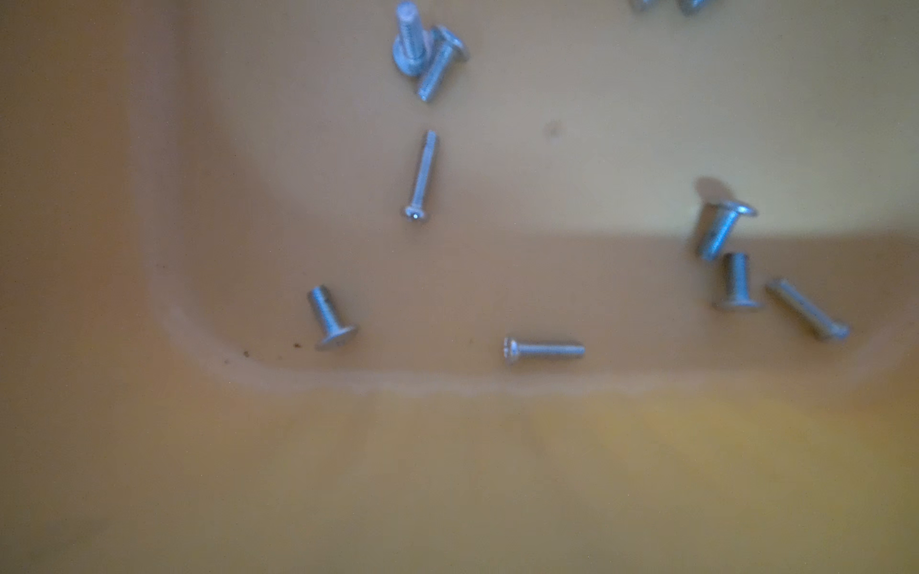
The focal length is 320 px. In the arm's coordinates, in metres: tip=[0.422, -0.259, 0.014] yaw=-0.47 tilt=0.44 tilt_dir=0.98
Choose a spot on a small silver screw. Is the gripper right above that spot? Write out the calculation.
Small silver screw: at (732, 210)
Going straight down, the gripper lands at: (463, 465)
Gap right in the picture ≈ 0.073 m
Gap up in the picture ≈ 0.068 m
Picture right, in the arm's axes = (cos(yaw), sin(yaw)) = (cos(-0.47), sin(-0.47)) = (0.892, -0.453)
Picture up, in the arm's axes = (-sin(yaw), cos(yaw)) = (0.453, 0.892)
Move = gap right · picture right + gap up · picture up = 0.073 · (0.892, -0.453) + 0.068 · (0.453, 0.892) = (0.096, 0.028) m
Goal = tip + move = (0.422, -0.259) + (0.096, 0.028) = (0.518, -0.231) m
Distance to move = √(0.096² + 0.028²) = 0.100 m
Lined up (within 0.02 m)? 0.100 ≥ 0.02, so no
